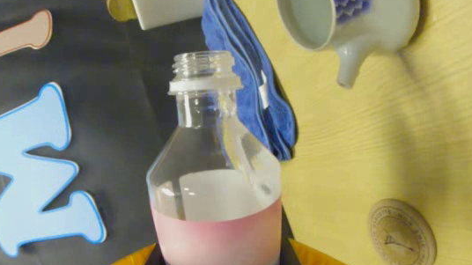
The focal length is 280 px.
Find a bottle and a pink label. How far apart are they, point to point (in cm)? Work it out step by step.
Bottle: at (216, 170), depth ~ 10.1 cm
Pink label: at (227, 249), depth ~ 9.9 cm
Gap in the image plane ~ 3.6 cm
Depth gap = 10.1 - 9.9 = 0.2 cm
Straight-line distance = sqrt(gap in the image plane**2 + depth gap**2) = sqrt(3.6**2 + 0.2**2) = 3.6 cm
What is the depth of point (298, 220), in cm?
50.7
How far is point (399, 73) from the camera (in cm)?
18.3
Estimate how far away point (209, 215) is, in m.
0.10
